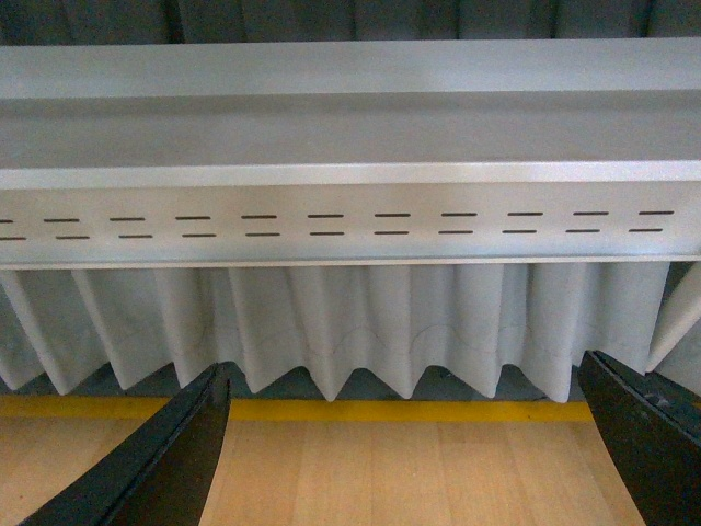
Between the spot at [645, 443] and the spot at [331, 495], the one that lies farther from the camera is the spot at [331, 495].
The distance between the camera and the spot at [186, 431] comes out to 78mm.
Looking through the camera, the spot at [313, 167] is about 429mm away.
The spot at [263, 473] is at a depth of 705mm.
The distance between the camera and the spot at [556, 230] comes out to 630mm.
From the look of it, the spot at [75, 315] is 769mm from the camera.
